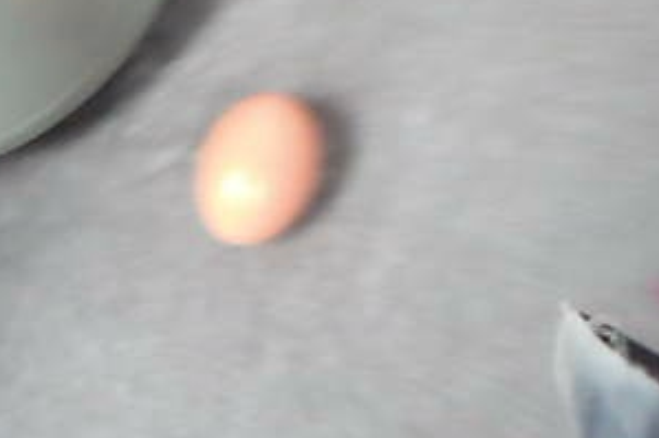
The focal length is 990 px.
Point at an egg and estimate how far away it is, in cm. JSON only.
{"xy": [258, 168], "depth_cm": 35.1}
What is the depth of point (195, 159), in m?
0.399
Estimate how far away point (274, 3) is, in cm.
41.5
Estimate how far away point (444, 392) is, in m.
0.336
